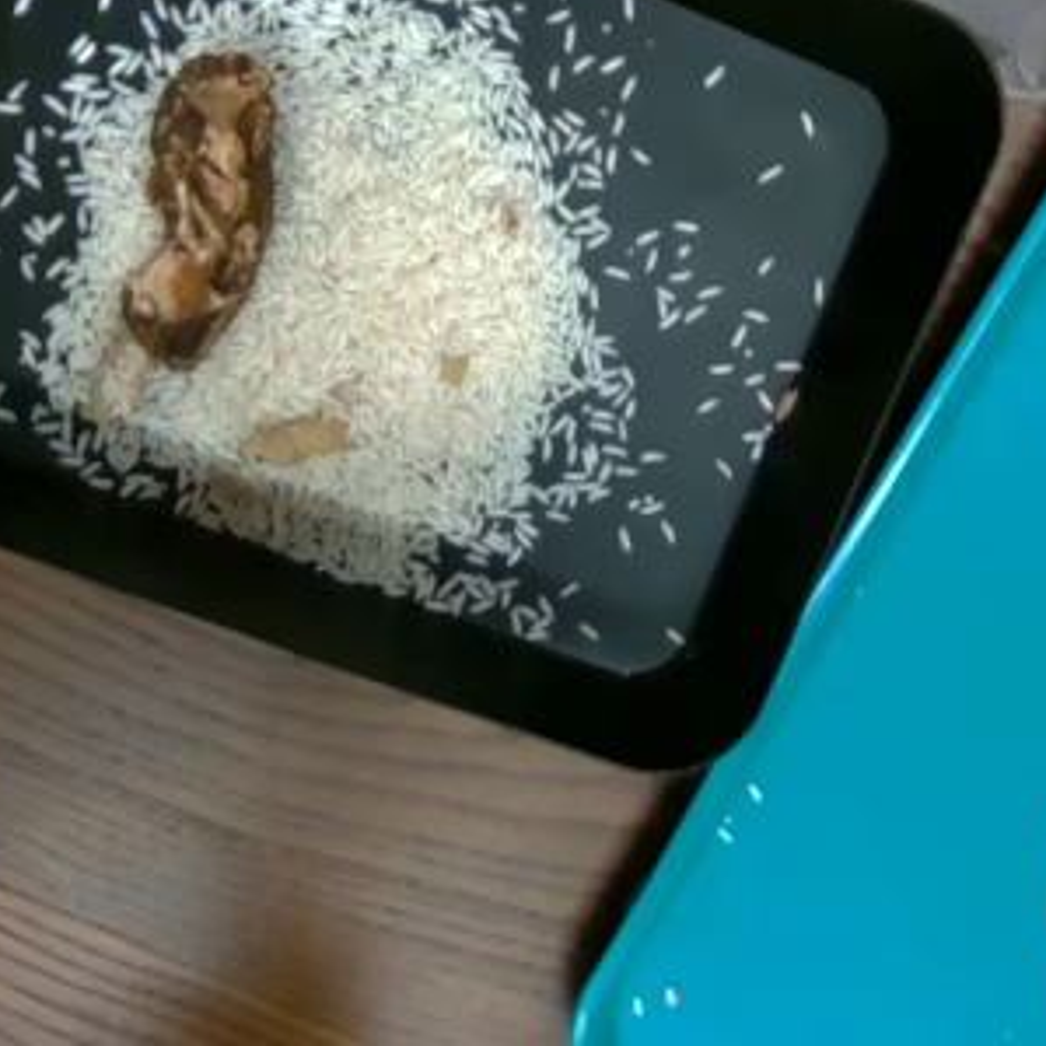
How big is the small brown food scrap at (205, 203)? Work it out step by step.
True span ≈ 7.3 cm
Edges: (180, 369), (228, 54)
Span in pixels = √((228 − 180)² + (369 − 54)²) = 319 px
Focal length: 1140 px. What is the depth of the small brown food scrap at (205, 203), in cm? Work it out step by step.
Depth = focal length × true span / span in pixels = 1140 × 7.3 / 319 = 26.1 cm
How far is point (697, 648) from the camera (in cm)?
30.2
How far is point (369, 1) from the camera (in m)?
0.276
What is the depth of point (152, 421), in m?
0.285
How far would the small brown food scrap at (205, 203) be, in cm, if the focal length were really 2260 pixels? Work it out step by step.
Depth = focal length × true span / span in pixels = 2260 × 7.3 / 319 = 51.7 cm
